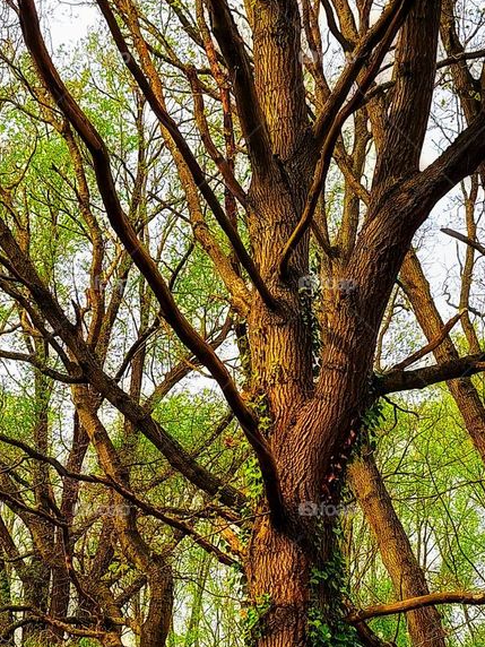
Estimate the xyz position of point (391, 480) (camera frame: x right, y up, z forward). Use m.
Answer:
(1.84, -1.93, 10.33)

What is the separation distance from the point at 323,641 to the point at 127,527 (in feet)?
11.6

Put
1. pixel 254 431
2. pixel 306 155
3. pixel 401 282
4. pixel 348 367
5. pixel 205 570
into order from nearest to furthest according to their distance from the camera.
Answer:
pixel 254 431 → pixel 348 367 → pixel 306 155 → pixel 401 282 → pixel 205 570

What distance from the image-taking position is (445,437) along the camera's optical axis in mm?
12084

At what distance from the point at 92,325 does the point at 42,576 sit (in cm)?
312

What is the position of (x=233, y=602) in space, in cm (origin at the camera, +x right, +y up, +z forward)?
(-12, -342, 1024)

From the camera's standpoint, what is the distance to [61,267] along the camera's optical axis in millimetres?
11543

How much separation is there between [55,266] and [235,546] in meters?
7.33

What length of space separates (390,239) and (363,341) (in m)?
0.54

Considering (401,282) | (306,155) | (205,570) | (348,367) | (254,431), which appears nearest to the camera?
(254,431)

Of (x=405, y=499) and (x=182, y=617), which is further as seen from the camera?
(x=182, y=617)

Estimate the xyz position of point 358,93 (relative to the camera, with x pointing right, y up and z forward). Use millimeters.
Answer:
(643, 1230, 4858)

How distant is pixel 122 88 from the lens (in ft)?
30.6

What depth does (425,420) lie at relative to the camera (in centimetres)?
1186

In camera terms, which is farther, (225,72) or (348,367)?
(225,72)

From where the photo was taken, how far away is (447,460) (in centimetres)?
1131

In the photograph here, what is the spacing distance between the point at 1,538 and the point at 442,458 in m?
6.07

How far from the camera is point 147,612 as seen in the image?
319 inches

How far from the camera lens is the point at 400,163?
4.60 m

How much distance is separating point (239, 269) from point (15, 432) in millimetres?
4890

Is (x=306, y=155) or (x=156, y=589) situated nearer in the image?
(x=306, y=155)

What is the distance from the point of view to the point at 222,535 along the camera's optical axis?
4901 mm

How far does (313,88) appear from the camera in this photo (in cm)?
858
